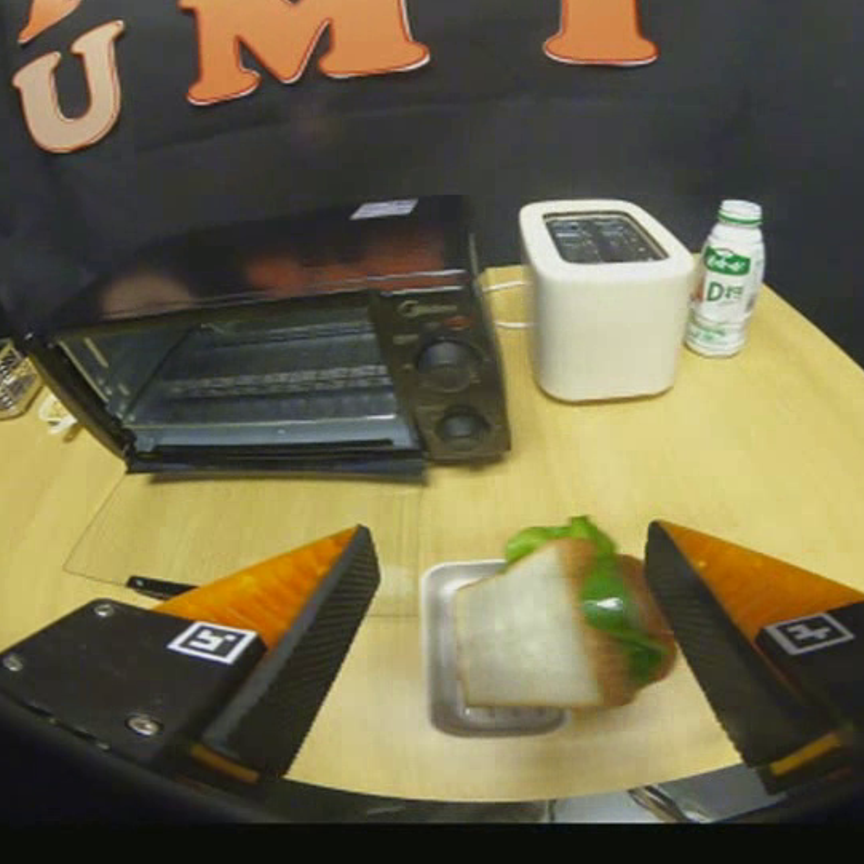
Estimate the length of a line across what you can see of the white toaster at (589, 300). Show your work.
Real size ≈ 12.3 cm
Endpoints: (532, 306), (693, 290)
Size in the image = √((693 - 532)² + (306 - 290)²) = 162 px
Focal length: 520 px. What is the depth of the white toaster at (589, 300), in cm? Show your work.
Distance from the camera = focal length · real size / size in the image = 520 · 12.3 / 162 = 39.5 cm
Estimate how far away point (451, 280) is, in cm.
28.6
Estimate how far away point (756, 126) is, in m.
0.68
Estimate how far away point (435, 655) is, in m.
0.26
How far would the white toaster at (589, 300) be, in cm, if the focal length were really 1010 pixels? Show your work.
Distance from the camera = focal length · real size / size in the image = 1010 · 12.3 / 162 = 76.7 cm
